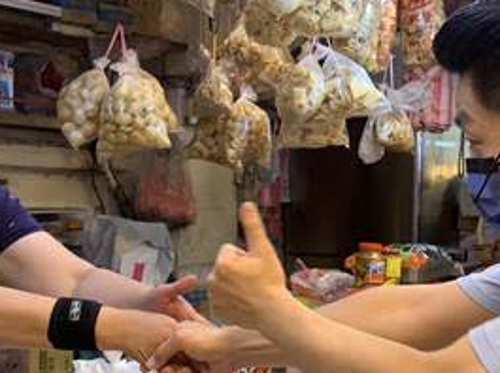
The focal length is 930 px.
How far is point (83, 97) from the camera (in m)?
3.426
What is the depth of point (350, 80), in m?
3.715
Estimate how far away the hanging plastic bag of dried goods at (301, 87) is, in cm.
359.2
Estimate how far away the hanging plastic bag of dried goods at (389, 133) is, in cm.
414.5
